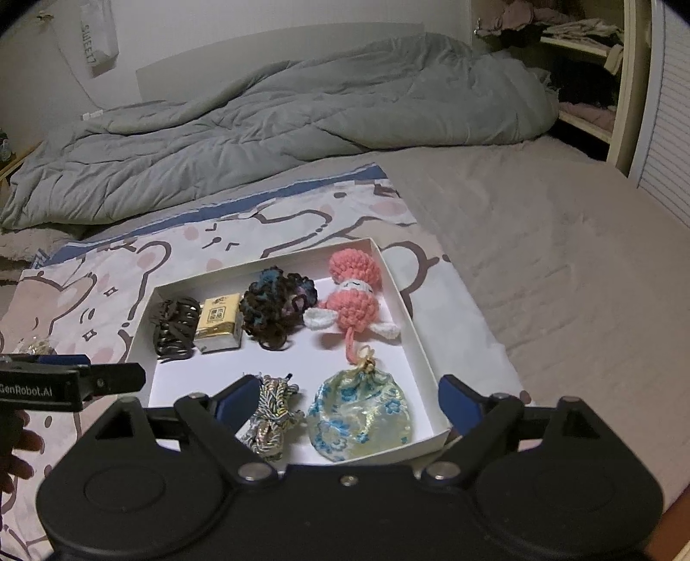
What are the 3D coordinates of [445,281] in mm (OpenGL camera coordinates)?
(115, 22, -382)

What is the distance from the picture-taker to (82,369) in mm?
129

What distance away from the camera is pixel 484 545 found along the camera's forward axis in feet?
0.117

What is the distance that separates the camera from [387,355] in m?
0.341

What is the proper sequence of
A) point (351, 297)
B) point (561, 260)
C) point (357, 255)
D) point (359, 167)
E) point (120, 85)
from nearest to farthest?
point (351, 297) < point (357, 255) < point (561, 260) < point (359, 167) < point (120, 85)

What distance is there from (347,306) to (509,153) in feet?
2.367

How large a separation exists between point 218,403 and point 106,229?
0.919 metres

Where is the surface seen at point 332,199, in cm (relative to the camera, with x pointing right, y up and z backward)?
(-3.6, 18.7, -58.2)

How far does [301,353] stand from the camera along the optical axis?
0.353m

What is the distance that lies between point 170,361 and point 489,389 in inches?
14.61

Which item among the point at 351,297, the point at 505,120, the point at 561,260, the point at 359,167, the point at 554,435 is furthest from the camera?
the point at 505,120

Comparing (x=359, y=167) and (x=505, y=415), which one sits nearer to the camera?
(x=505, y=415)

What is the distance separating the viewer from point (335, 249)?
42.0 centimetres

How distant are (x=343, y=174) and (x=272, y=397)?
0.572 m

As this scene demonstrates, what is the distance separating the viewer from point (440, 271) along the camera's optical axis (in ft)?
1.283

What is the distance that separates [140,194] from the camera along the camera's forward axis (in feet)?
2.237

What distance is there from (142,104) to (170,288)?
105.2 centimetres

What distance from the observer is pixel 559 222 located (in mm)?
508

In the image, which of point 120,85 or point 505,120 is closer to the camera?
point 505,120

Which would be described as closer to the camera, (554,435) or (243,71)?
(554,435)

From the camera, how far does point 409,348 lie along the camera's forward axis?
322 millimetres

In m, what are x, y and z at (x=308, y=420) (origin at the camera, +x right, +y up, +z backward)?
(-0.038, -0.107, -0.268)

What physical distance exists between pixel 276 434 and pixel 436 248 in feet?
0.985
